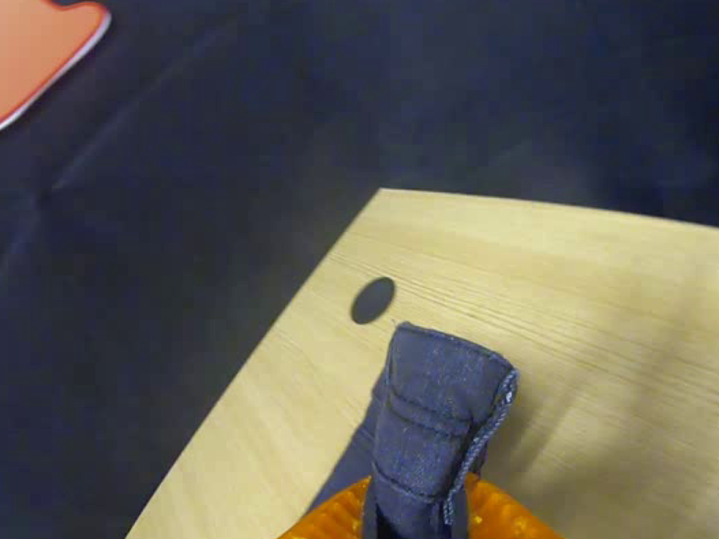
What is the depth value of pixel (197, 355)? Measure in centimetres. Approximately 45.5 cm.
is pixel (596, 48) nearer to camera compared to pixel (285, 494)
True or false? false
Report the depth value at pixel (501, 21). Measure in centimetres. Somewhere near 41.6 cm.
